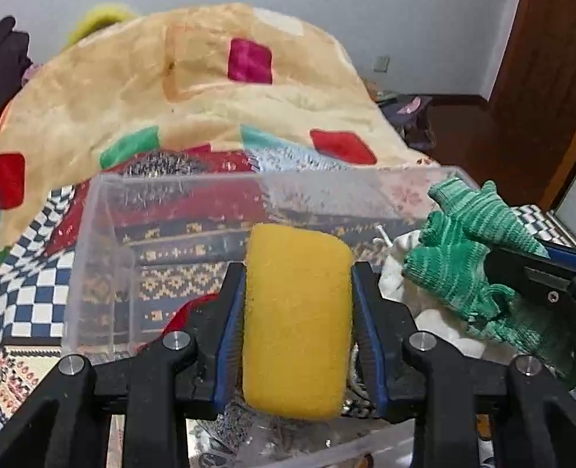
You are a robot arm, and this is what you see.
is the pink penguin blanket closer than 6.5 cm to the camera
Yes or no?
Not in frame
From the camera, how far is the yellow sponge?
Approx. 11.4 cm
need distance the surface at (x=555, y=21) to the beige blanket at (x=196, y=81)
Approx. 194.5 cm
